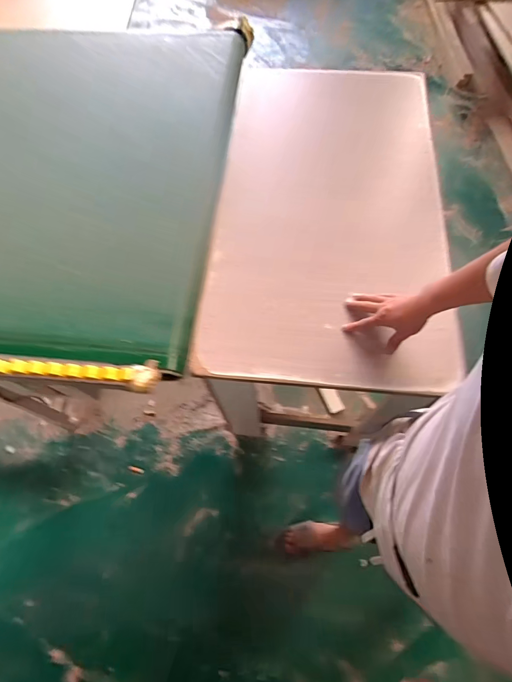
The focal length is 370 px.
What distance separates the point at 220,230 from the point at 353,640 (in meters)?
1.374

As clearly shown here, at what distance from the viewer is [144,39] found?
1157 mm

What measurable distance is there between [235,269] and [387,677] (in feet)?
4.502

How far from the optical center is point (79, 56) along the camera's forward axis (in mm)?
1105

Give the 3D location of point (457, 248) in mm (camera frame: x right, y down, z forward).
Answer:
(1016, -466, 1881)

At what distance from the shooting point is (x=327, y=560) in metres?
1.331

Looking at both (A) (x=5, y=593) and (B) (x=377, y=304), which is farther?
(A) (x=5, y=593)

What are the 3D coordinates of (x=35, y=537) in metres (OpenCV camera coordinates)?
(-0.808, 0.721, 1.364)

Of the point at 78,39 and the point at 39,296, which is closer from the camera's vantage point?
the point at 39,296

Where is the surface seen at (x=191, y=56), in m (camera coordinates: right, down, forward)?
(-0.196, -0.872, 1.139)

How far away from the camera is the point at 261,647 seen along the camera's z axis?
1.230 metres

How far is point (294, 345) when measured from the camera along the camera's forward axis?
2.649 ft

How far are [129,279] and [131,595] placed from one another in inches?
42.90

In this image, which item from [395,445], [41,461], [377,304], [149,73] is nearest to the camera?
[395,445]

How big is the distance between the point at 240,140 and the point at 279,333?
1.964 ft

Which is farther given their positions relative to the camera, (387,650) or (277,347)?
(387,650)

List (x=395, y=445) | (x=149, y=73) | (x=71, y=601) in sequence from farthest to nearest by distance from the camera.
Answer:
(x=71, y=601)
(x=149, y=73)
(x=395, y=445)

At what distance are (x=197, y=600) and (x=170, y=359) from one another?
973 mm

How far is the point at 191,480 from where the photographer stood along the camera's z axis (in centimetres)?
142.9

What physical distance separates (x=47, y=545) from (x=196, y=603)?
1.904ft

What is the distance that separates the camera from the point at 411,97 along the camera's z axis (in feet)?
3.708

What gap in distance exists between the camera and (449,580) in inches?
14.55

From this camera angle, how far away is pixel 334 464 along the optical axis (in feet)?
4.745
